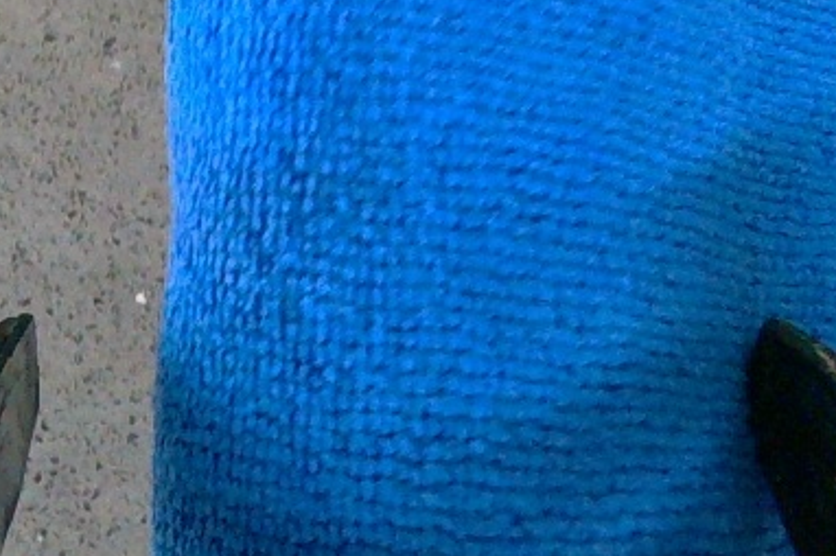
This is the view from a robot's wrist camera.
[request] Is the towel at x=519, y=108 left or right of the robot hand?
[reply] Right.
